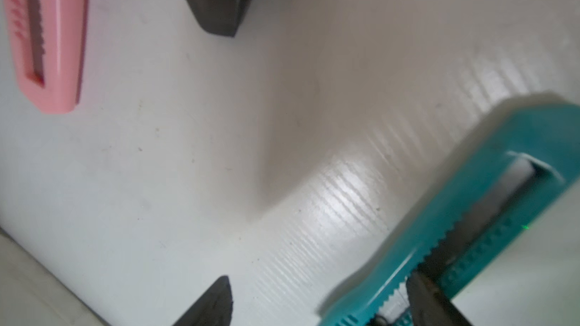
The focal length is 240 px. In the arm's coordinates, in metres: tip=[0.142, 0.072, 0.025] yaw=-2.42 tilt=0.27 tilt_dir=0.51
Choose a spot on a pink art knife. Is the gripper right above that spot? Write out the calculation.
Pink art knife: at (43, 25)
Going straight down, the gripper lands at: (327, 250)
Error right in the image ≈ -0.116 m
Error up in the image ≈ 0.090 m
Image right, in the arm's axes = (cos(yaw), sin(yaw)) = (cos(-2.42), sin(-2.42)) = (-0.751, -0.661)
Image up, in the arm's axes = (-sin(yaw), cos(yaw)) = (0.661, -0.751)
Move = error right × image right + error up × image up = -0.116 × (-0.751, -0.661) + 0.090 × (0.661, -0.751) = (0.147, 0.009) m
Goal = tip + move = (0.142, 0.072) + (0.147, 0.009) = (0.289, 0.081) m
Length of the move = √(0.147² + 0.009²) = 0.147 m
Lined up (within 0.02 m)? 0.147 ≥ 0.02, so no
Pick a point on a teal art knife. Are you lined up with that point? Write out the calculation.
Teal art knife: at (470, 209)
Going straight down, the gripper lands at: (327, 250)
Error right in the image ≈ 0.052 m
Error up in the image ≈ 0.033 m
Image right, in the arm's axes = (cos(yaw), sin(yaw)) = (cos(-2.42), sin(-2.42)) = (-0.751, -0.661)
Image up, in the arm's axes = (-sin(yaw), cos(yaw)) = (0.661, -0.751)
Move = error right × image right + error up × image up = 0.052 × (-0.751, -0.661) + 0.033 × (0.661, -0.751) = (-0.017, -0.059) m
Goal = tip + move = (0.142, 0.072) + (-0.017, -0.059) = (0.125, 0.013) m
Length of the move = √((-0.017)² + (-0.059)²) = 0.061 m
Lined up (within 0.02 m)? 0.061 ≥ 0.02, so no
